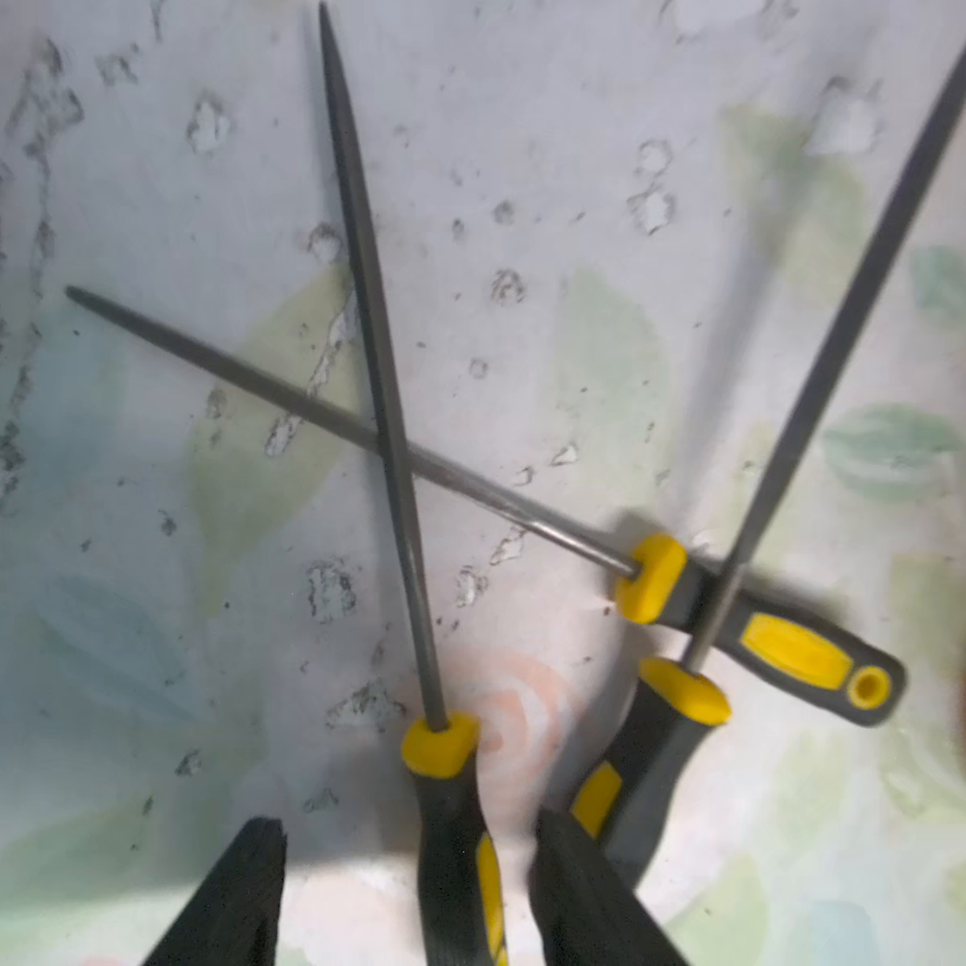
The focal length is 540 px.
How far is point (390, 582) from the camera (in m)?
0.105
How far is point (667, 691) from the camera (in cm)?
10.4
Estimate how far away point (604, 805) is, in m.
0.108
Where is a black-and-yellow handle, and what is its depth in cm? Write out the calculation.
Pixel: (455, 880)
Edge pixels: (420, 846), (490, 838)
Apparent size = √((490 - 420)² + (846 - 838)²) = 70 px
Real size ≈ 1.4 cm
Depth = focal length · real size / apparent size = 540 · 1.4 / 70 = 10.8 cm
